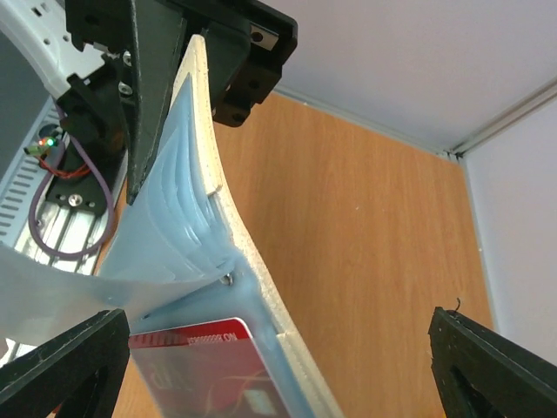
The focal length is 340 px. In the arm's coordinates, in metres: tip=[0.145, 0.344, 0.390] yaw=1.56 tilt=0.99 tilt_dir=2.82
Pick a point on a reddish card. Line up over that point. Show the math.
Reddish card: pixel (204, 370)
Spot straight below the gripper: (278, 327)
Offset right in the picture ≈ -0.012 m
Offset up in the picture ≈ -0.010 m
Picture right, in the arm's axes = (cos(yaw), sin(yaw)) = (cos(1.56), sin(1.56)) = (0.011, 1.000)
Picture up, in the arm's axes = (-sin(yaw), cos(yaw)) = (-1.000, 0.011)
Move = offset right * picture right + offset up * picture up = -0.012 * (0.011, 1.000) + (-0.010) * (-1.000, 0.011) = (0.010, -0.012) m
New position = tip + move = (0.145, 0.344) + (0.010, -0.012) = (0.155, 0.332) m
Distance to move = sqrt(0.010^2 + (-0.012)^2) = 0.016 m
Lined up before moving (within 0.02 m)? 0.016 < 0.02, so yes
